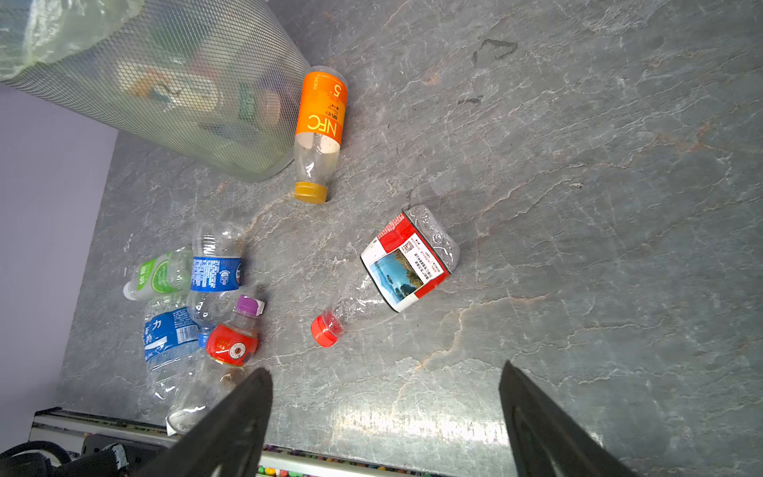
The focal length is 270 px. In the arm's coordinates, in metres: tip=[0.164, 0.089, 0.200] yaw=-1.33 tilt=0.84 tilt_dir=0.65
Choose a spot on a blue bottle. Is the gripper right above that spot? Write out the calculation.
Blue bottle: pixel (169, 334)
Going straight down, the gripper lands at: (460, 337)
Gap right in the image ≈ -0.362 m
Gap up in the image ≈ -0.001 m
Image right, in the arm's axes = (cos(yaw), sin(yaw)) = (cos(-1.33), sin(-1.33)) = (0.238, -0.971)
Image up, in the arm's axes = (-sin(yaw), cos(yaw)) = (0.971, 0.238)
Move = gap right · image right + gap up · image up = -0.362 · (0.238, -0.971) + (-0.001) · (0.971, 0.238) = (-0.087, 0.351) m
Goal = tip + move = (0.164, 0.089) + (-0.087, 0.351) = (0.077, 0.440) m
Distance to move = √((-0.087)² + 0.351²) = 0.362 m
Lined up (within 0.02 m)? 0.362 ≥ 0.02, so no
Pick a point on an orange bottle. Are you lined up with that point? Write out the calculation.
Orange bottle: pixel (319, 120)
Going straight down, the gripper lands at: (460, 337)
Gap right in the image ≈ -0.142 m
Gap up in the image ≈ 0.236 m
Image right, in the arm's axes = (cos(yaw), sin(yaw)) = (cos(-1.33), sin(-1.33)) = (0.238, -0.971)
Image up, in the arm's axes = (-sin(yaw), cos(yaw)) = (0.971, 0.238)
Move = gap right · image right + gap up · image up = -0.142 · (0.238, -0.971) + 0.236 · (0.971, 0.238) = (0.195, 0.194) m
Goal = tip + move = (0.164, 0.089) + (0.195, 0.194) = (0.359, 0.283) m
Distance to move = √(0.195² + 0.194²) = 0.275 m
Lined up (within 0.02 m)? 0.275 ≥ 0.02, so no
